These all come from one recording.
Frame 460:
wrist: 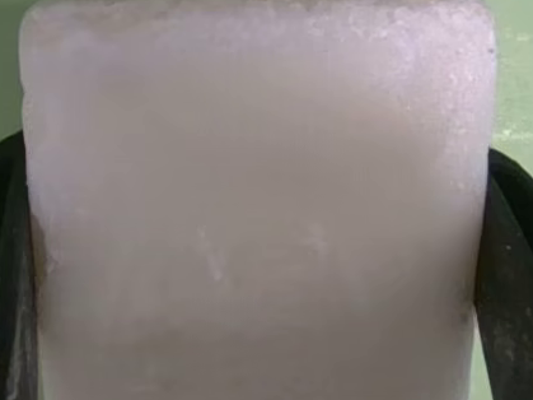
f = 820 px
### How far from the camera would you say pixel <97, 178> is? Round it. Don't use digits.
Eleven centimetres.

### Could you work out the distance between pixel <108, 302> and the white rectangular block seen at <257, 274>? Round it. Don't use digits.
Two centimetres.

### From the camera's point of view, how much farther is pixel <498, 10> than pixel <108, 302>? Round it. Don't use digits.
Two centimetres.

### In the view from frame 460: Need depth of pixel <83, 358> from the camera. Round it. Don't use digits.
Twelve centimetres.

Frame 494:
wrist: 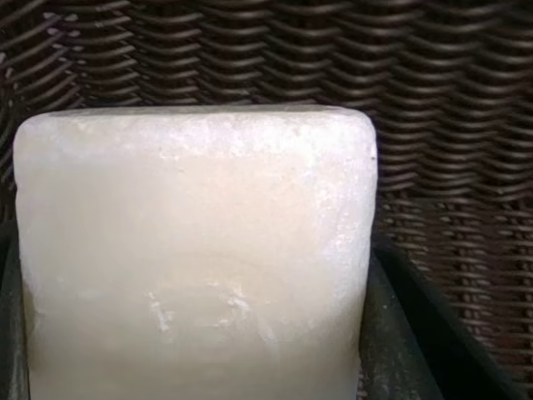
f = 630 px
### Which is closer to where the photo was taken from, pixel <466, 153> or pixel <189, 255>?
Pixel <189, 255>.

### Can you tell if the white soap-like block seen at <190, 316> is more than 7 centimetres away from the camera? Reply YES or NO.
YES.

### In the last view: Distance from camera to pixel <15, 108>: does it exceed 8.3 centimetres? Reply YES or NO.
YES.

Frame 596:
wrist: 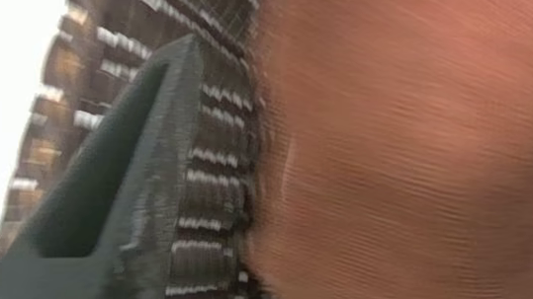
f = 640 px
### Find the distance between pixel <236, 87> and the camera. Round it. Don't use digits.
Twenty-three centimetres.

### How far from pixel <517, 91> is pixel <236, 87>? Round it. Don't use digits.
Twelve centimetres.

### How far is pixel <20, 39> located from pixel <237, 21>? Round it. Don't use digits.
Fifteen centimetres.

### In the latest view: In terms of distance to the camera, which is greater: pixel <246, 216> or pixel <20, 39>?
Pixel <20, 39>.

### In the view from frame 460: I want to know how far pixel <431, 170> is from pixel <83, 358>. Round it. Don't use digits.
Six centimetres.

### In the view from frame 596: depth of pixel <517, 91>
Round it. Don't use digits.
Thirteen centimetres.

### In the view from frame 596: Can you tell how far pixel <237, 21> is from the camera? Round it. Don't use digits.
Twenty-two centimetres.

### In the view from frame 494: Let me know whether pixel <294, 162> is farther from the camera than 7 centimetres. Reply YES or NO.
YES.

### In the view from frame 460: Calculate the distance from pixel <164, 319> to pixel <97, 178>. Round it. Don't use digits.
Two centimetres.

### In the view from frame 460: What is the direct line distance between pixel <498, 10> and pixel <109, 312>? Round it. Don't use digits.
Eight centimetres.

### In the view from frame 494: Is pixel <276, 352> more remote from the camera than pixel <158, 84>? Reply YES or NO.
NO.

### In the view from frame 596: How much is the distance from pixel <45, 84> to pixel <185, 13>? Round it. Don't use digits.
Five centimetres.

